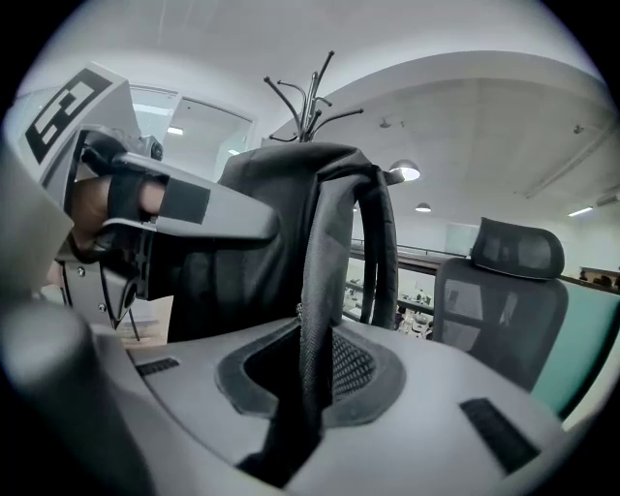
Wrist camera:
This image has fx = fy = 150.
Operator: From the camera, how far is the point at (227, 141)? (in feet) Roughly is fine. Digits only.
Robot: 6
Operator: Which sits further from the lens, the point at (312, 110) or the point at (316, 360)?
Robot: point at (312, 110)
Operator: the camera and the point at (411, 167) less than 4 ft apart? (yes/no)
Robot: no
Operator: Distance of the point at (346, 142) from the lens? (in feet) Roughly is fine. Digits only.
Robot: 10
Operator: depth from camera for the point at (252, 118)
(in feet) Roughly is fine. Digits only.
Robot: 4
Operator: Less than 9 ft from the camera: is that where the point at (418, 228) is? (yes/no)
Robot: no
